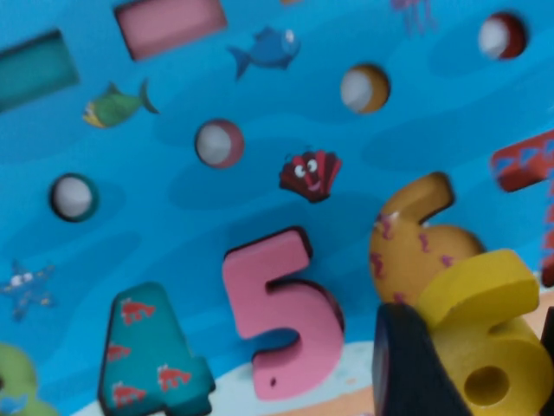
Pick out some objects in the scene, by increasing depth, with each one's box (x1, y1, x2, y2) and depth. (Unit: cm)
- pink number five: [222, 230, 344, 400]; 12.9 cm
- blue puzzle board: [0, 0, 554, 416]; 13.4 cm
- red number seven: [492, 130, 554, 287]; 13.7 cm
- green puzzle piece: [0, 342, 59, 416]; 13.9 cm

